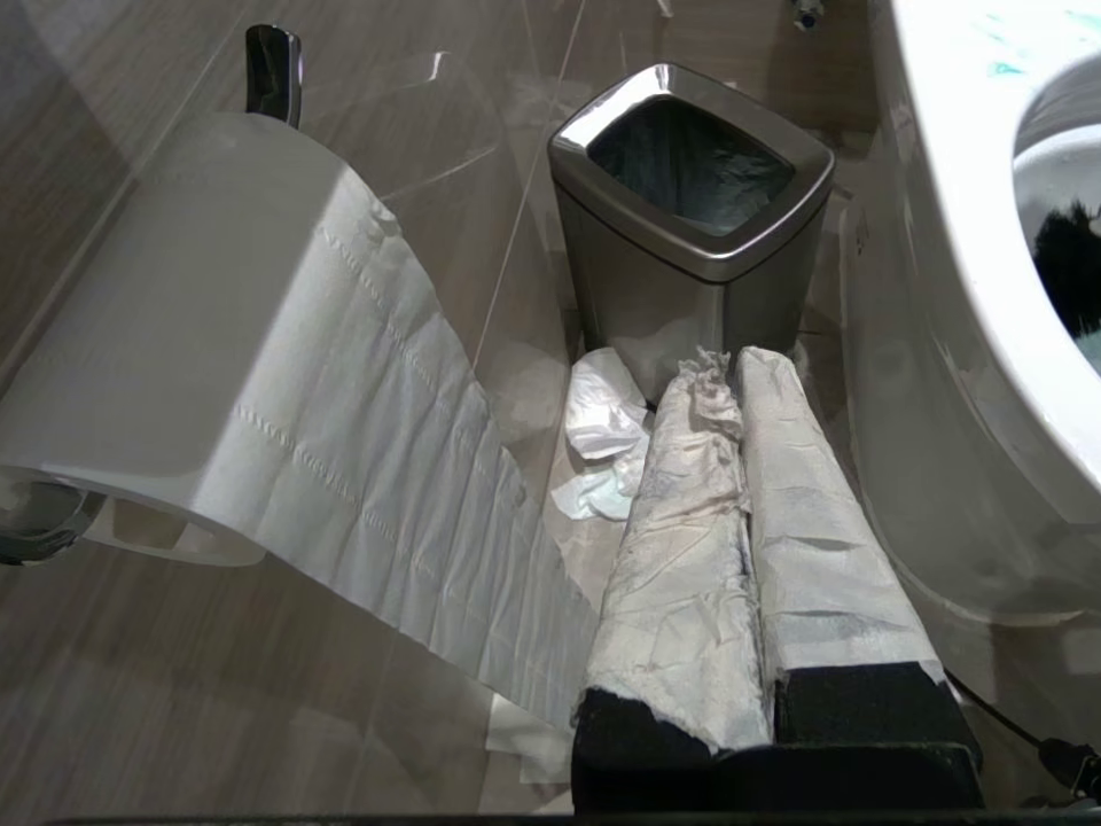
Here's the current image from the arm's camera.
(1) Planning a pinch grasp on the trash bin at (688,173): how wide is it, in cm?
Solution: My estimate is 25.6 centimetres.
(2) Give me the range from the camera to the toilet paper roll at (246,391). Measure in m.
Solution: The depth is 0.176 metres.
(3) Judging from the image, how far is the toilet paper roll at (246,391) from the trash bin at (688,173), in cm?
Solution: Roughly 64.3 centimetres in a straight line.
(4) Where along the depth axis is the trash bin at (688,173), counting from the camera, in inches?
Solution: 29.8 inches or so.
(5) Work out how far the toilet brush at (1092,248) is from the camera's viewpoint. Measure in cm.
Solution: Looks like 60.4 centimetres.
